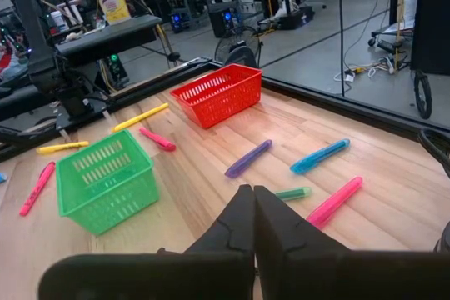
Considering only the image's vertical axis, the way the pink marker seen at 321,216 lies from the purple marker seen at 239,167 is down.
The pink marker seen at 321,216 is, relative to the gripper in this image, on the right.
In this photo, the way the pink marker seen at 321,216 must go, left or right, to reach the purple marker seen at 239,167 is left.
